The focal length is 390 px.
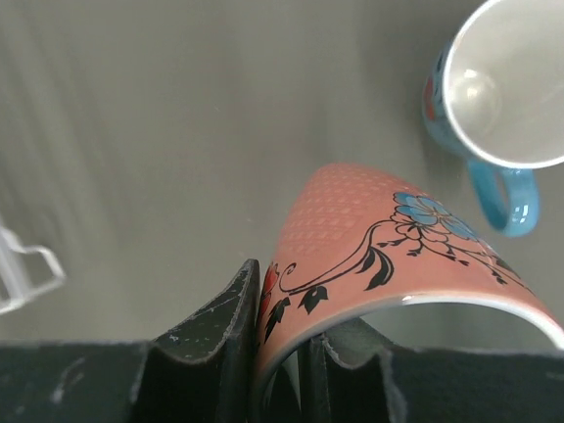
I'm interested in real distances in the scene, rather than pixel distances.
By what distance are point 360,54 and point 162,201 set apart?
0.185 meters

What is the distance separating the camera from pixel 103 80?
0.295 metres

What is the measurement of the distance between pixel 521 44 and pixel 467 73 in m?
0.064

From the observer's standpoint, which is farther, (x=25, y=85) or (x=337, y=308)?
(x=25, y=85)

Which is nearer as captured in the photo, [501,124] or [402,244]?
[402,244]

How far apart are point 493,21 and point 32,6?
1.043 feet

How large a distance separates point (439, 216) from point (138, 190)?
0.832 feet

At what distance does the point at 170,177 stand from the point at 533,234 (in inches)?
10.81

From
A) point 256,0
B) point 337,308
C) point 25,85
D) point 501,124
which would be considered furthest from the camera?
point 25,85

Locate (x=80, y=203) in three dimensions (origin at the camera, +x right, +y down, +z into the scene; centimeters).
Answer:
(-16.3, -0.7, 31.1)

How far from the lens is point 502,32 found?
196 millimetres

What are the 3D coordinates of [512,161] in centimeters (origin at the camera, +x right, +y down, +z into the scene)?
(10.9, -2.4, 17.8)

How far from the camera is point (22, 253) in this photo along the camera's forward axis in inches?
12.69

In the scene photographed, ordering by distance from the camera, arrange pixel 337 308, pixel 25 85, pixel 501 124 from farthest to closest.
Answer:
pixel 25 85 > pixel 501 124 > pixel 337 308

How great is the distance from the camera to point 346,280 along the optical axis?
84mm

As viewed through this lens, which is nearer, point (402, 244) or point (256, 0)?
point (402, 244)

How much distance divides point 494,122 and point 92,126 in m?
0.299

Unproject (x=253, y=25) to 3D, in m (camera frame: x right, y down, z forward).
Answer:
(-0.021, -0.134, 0.278)

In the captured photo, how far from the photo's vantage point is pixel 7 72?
0.995ft

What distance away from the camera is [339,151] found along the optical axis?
28.3 centimetres

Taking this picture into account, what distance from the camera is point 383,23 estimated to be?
0.267 m

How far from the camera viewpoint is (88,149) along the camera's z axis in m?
0.304

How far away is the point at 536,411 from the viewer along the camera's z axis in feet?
0.098
